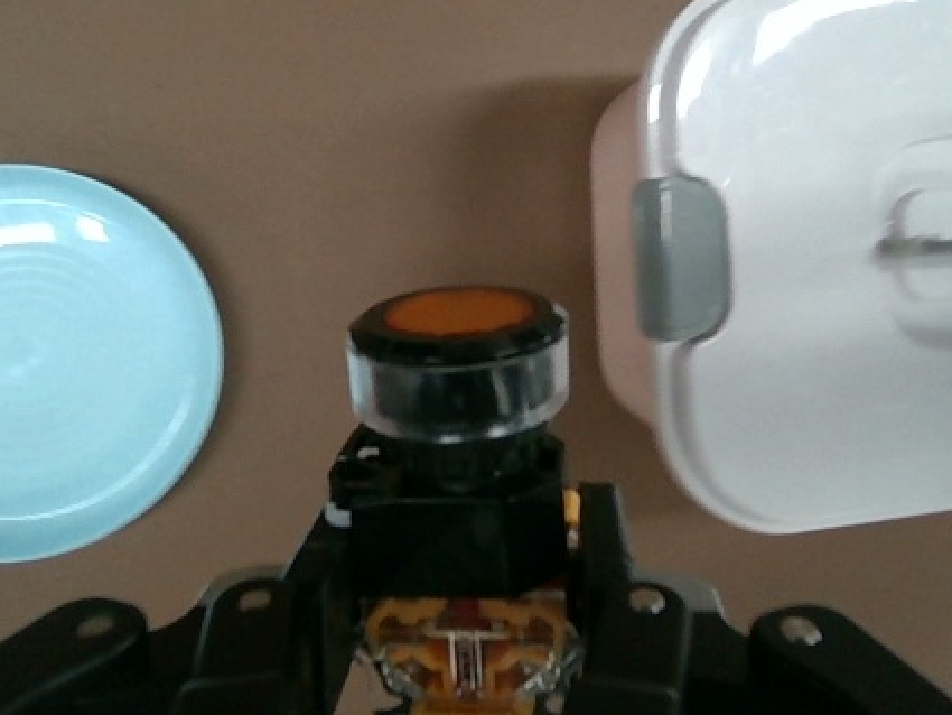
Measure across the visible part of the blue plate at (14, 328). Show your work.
True size: about 18.4 cm
Edges: (12, 166), (12, 561)
Size in the image = 561 - 166 = 395 px
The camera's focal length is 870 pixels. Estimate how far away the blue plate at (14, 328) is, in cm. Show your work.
Distance from the camera = focal length * true size / size in the image = 870 * 18.4 / 395 = 40.5 cm
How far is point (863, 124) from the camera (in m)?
0.37
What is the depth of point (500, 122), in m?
0.48
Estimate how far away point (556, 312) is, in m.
0.14
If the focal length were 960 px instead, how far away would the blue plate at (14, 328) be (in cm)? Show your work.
Distance from the camera = focal length * true size / size in the image = 960 * 18.4 / 395 = 44.7 cm
